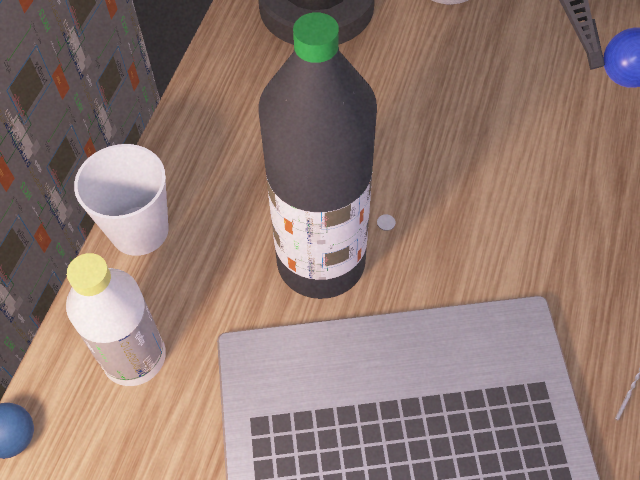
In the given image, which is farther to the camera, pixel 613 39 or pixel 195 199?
pixel 195 199

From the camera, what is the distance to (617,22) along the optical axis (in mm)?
957

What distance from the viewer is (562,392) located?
71.4cm

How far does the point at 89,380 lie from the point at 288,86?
0.350 metres

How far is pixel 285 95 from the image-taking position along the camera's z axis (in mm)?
564

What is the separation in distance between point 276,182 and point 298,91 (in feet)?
0.325

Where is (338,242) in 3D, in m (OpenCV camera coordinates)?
(0.016, 0.002, 0.690)

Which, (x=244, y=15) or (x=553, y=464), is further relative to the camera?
(x=244, y=15)

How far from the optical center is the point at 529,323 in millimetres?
748

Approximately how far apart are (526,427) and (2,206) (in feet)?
3.025

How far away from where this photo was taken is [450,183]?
0.843 metres

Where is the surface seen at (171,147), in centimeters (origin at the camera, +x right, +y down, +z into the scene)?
(-16.0, -10.0, 87.1)

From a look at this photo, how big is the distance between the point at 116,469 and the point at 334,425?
19.2cm

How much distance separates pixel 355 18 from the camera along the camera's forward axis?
921 millimetres

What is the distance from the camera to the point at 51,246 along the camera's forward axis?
57.85 inches

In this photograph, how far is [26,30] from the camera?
1221mm
